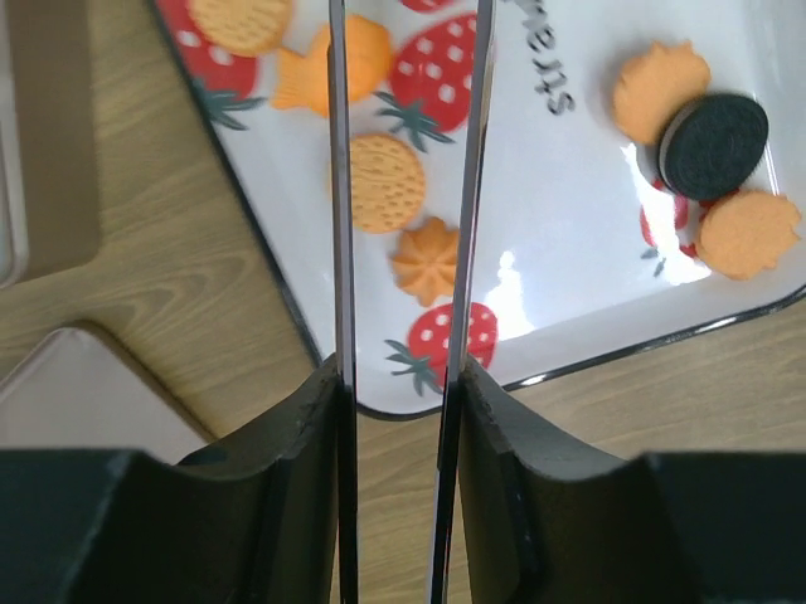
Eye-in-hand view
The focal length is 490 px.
Suppose you tipped the photo onto its side so its top edge faced right. Which of the black cookie at x=712, y=145 or the flower-shaped cookie at x=423, y=263 would sit nearer the left edge?
=> The flower-shaped cookie
If the photo were rotated a quarter turn counterclockwise, would the black cookie at x=712, y=145 end up nearer the bottom or top?
=> Top
Suppose the orange biscuit at x=664, y=78 was accidentally set down in the flower-shaped cookie at x=423, y=263's spot. To return it, should it go left or right in this view?
=> Right
If the picture were rotated 90 degrees to the right, would the flower-shaped cookie at x=423, y=263 sit above or below the orange biscuit at x=664, y=78?
=> Above
